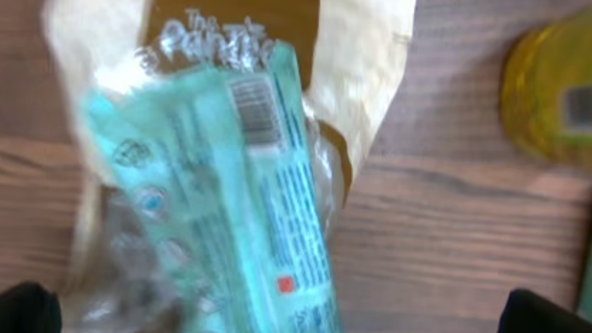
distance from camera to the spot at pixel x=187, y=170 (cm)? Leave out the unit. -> 15.5
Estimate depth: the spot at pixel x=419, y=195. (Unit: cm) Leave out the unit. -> 21.3
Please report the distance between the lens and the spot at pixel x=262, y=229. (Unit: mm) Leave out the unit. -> 157
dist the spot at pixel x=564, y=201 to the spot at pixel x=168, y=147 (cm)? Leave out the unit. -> 17.5
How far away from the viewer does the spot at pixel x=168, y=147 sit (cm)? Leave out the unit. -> 15.4
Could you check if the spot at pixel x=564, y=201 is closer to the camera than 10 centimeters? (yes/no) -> no
